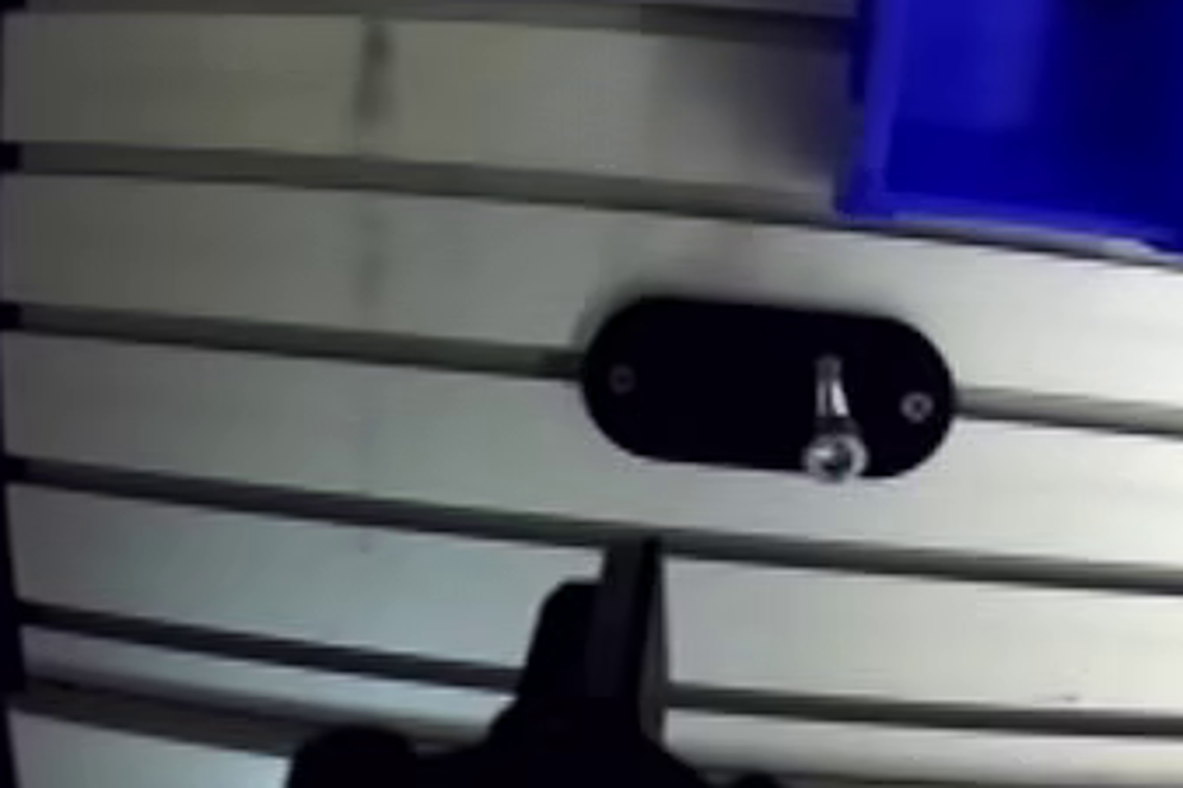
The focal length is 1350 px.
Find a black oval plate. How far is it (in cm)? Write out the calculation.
Location: (680, 386)
Endpoints: (578, 371), (957, 407)
Apparent size = sqrt((957 - 578)^2 + (407 - 371)^2) = 381 px
Real size ≈ 10.7 cm
Depth = focal length * real size / apparent size = 1350 * 10.7 / 381 = 37.9 cm
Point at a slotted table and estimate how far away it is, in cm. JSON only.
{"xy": [334, 92], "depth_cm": 36.1}
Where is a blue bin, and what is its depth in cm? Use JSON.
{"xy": [1051, 145], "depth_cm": 36.3}
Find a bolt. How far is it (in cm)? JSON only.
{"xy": [827, 418], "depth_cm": 34.2}
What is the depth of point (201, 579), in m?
0.396
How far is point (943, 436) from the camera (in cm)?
37.9
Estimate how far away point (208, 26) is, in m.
0.355
